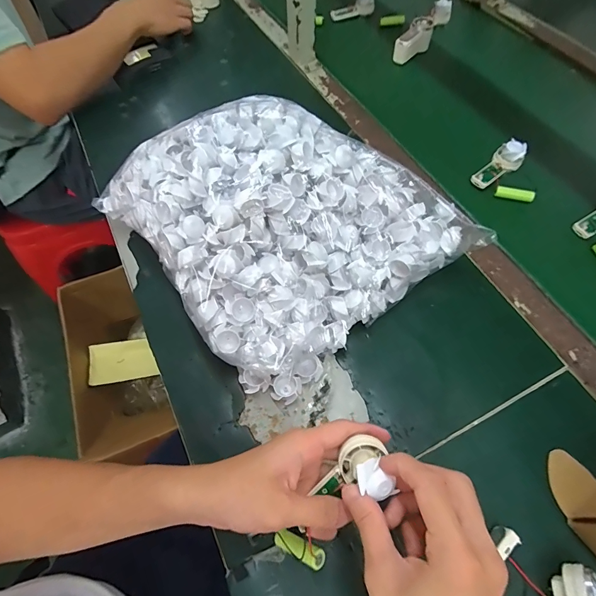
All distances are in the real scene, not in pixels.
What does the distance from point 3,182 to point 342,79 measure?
0.75 metres

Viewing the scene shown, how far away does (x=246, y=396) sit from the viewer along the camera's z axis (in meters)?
0.39

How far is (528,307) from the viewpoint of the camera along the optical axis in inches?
16.63

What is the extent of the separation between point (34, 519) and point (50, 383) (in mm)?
1031

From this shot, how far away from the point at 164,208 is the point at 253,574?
355 millimetres

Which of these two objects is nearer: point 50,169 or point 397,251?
point 397,251

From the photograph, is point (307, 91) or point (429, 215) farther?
point (307, 91)

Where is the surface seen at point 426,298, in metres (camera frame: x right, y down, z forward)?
(0.165, 0.001, 0.462)

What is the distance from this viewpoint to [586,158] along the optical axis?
0.94m

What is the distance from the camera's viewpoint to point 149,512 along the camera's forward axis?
27.7 cm

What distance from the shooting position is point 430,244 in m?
0.41

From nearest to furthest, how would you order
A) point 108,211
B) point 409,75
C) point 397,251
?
point 397,251 → point 108,211 → point 409,75

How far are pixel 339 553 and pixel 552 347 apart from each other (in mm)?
309

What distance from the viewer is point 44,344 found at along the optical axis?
1222 millimetres

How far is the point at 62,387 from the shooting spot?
1150mm

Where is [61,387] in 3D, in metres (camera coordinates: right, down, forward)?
(-0.754, 0.286, 1.151)

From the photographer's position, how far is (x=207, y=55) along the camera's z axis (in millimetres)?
670

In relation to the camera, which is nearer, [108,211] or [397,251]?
[397,251]

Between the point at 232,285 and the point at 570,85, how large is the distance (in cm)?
99.1

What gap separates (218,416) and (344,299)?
182 millimetres

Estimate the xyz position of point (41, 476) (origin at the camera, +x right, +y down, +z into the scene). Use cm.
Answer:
(-22.1, 15.4, 31.1)

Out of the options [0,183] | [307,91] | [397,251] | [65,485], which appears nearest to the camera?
[65,485]

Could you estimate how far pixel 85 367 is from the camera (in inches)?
31.82
